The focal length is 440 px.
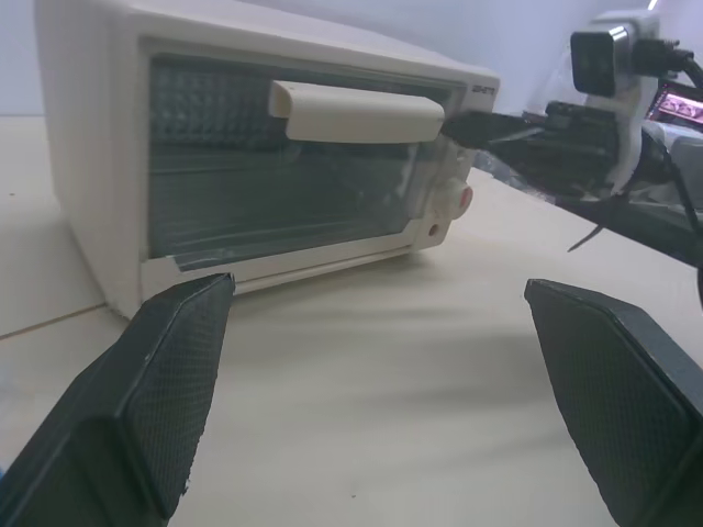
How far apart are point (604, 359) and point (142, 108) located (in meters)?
0.211

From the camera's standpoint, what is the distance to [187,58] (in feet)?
0.662

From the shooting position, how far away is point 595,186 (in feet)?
0.961

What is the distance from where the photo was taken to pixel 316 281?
354mm

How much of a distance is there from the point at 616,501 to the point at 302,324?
0.820ft

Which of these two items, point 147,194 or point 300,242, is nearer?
point 147,194

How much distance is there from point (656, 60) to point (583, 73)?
39 mm

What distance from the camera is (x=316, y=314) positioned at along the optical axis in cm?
31.9

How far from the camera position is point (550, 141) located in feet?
0.969

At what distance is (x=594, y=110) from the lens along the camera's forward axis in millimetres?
288

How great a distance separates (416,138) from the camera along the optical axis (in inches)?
11.48

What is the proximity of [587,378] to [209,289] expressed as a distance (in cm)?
7.3

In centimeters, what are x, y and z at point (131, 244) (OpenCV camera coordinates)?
(-11.8, -1.1, 23.1)

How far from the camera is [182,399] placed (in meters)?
0.072

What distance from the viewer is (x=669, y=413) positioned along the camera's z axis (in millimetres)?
60

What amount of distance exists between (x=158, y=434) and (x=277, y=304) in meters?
0.254

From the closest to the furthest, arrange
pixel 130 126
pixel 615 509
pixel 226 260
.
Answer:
pixel 615 509 < pixel 130 126 < pixel 226 260

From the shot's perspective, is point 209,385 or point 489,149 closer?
point 209,385

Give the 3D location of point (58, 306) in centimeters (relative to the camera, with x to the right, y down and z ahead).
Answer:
(-18.3, 2.6, 26.7)

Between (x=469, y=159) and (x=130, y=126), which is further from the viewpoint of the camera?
(x=469, y=159)

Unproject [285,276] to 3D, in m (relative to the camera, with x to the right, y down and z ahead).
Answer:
(-0.047, 0.008, 0.311)

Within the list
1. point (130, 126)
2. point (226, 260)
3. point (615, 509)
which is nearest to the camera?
point (615, 509)

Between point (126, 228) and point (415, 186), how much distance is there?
0.230 meters
